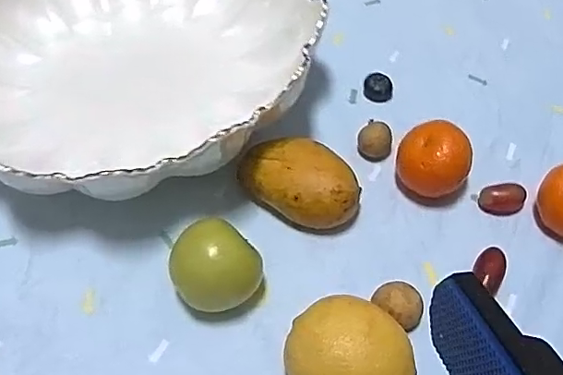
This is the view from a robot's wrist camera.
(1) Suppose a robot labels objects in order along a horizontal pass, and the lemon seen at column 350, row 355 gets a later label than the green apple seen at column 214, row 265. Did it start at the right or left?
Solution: Left
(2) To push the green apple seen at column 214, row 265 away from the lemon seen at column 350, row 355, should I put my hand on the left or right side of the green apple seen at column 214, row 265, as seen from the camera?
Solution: Right
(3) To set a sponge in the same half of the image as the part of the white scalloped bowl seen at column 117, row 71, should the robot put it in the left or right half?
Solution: Left
